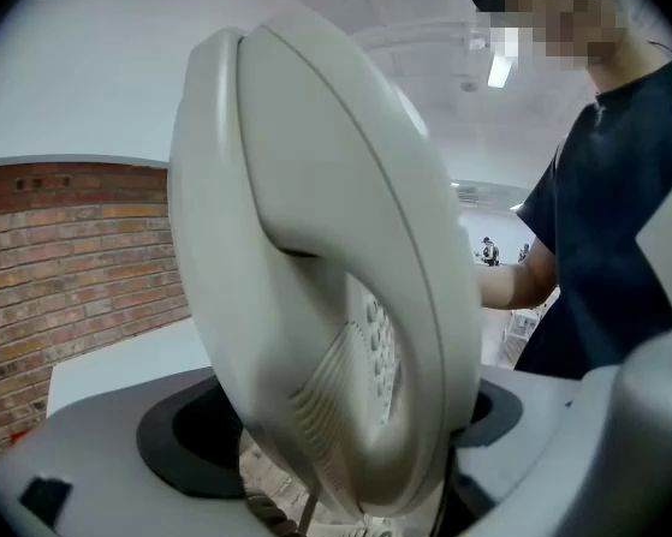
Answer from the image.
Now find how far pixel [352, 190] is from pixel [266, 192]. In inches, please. 1.0 in.
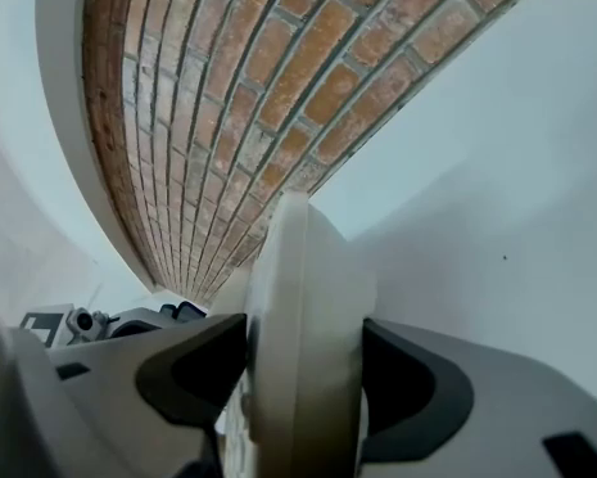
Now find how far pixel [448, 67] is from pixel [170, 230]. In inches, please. 40.7 in.
